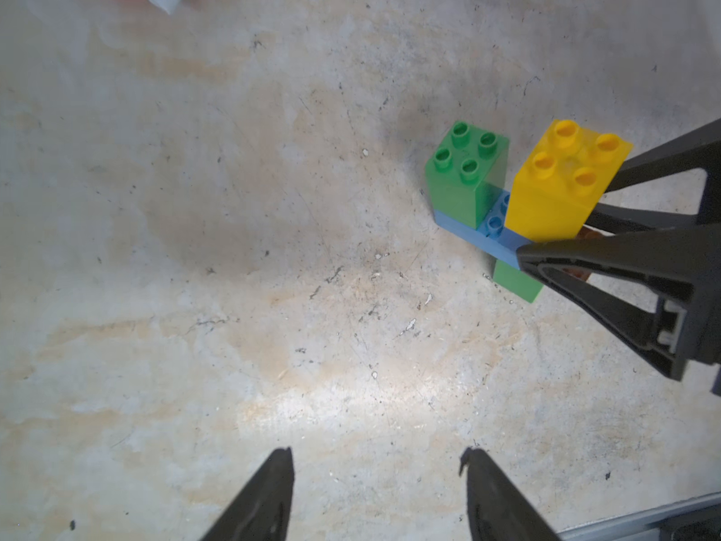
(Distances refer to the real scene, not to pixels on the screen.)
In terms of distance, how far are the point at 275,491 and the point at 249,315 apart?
0.423ft

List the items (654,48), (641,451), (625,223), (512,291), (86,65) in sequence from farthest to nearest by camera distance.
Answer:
1. (641,451)
2. (654,48)
3. (512,291)
4. (86,65)
5. (625,223)

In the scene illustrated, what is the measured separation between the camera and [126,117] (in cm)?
17.3

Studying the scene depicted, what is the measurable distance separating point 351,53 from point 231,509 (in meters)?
0.220

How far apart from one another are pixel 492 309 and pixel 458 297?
3.0cm

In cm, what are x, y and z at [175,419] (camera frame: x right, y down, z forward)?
(-11.4, 8.7, 18.6)

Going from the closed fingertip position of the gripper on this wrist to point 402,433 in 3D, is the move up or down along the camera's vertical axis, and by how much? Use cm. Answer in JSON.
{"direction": "down", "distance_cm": 5.9}

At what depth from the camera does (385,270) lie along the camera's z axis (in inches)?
8.16

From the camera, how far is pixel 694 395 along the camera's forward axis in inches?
11.03

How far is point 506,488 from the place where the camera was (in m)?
0.070

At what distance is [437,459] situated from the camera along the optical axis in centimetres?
22.5

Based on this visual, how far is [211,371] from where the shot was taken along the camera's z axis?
0.619ft

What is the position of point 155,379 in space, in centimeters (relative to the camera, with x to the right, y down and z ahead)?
(-12.3, 6.2, 18.3)

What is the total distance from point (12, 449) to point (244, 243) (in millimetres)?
166

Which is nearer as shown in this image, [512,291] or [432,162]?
[432,162]

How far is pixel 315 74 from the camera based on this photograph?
19.1 centimetres

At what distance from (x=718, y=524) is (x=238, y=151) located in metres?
0.540

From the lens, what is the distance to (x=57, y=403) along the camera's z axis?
6.82 inches

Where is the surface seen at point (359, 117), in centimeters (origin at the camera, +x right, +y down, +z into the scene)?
(0.0, -9.1, 19.8)

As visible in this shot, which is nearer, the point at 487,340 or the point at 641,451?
the point at 487,340

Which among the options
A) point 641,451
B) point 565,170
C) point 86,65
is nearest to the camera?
point 565,170

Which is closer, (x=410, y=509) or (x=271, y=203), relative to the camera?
(x=271, y=203)

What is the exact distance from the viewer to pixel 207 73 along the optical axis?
0.179m

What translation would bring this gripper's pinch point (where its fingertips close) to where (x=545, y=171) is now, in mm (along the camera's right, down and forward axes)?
(69, -90, 24)

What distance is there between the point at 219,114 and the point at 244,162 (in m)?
0.027

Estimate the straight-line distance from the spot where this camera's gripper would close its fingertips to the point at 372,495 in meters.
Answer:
0.159

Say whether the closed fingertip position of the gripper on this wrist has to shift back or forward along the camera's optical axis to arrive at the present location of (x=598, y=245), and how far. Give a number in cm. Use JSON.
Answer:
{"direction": "forward", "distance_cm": 1.9}
